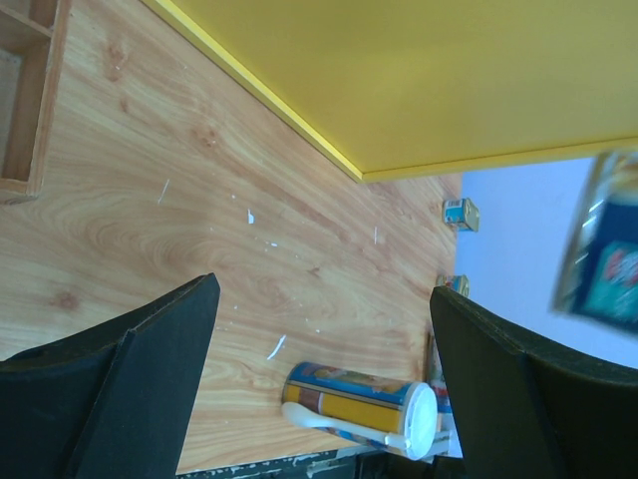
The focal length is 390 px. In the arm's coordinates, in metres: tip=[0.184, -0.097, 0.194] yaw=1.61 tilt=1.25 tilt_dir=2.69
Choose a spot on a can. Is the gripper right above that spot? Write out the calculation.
Can: pixel (380, 403)
Going straight down, the gripper lands at: (94, 285)
Gap right in the picture ≈ 0.201 m
Gap up in the picture ≈ -0.099 m
Picture right, in the arm's axes = (cos(yaw), sin(yaw)) = (cos(1.61), sin(1.61)) = (-0.039, 0.999)
Picture up, in the arm's axes = (-sin(yaw), cos(yaw)) = (-0.999, -0.039)
Move = gap right * picture right + gap up * picture up = 0.201 * (-0.039, 0.999) + (-0.099) * (-0.999, -0.039) = (0.091, 0.205) m
New position = tip + move = (0.184, -0.097) + (0.091, 0.205) = (0.275, 0.108) m
Distance to move = sqrt(0.091^2 + 0.205^2) = 0.224 m
Lined up (within 0.02 m)? 0.224 >= 0.02, so no
